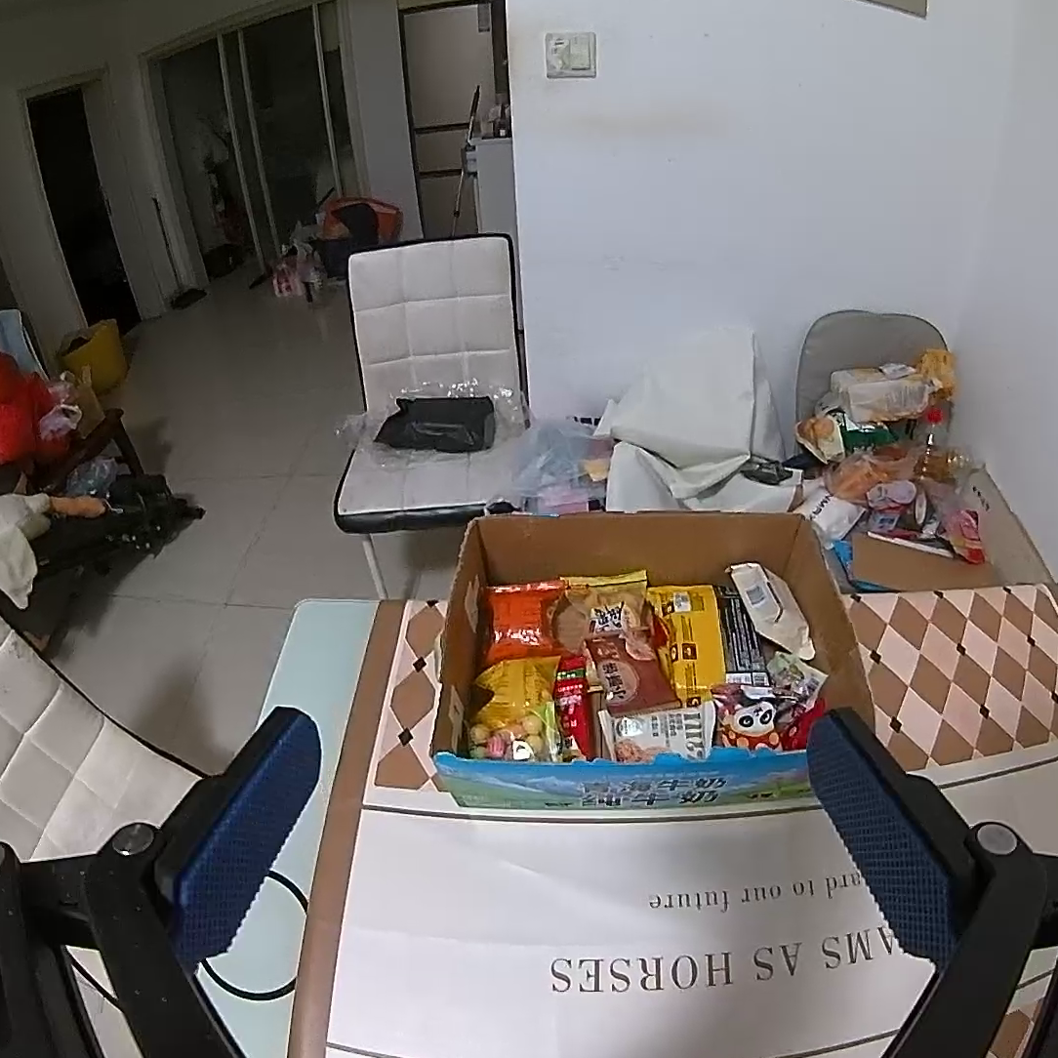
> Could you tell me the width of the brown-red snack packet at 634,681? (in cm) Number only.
5.5
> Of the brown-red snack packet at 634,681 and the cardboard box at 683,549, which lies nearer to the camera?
brown-red snack packet
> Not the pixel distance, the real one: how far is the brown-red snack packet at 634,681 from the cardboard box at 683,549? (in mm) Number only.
147
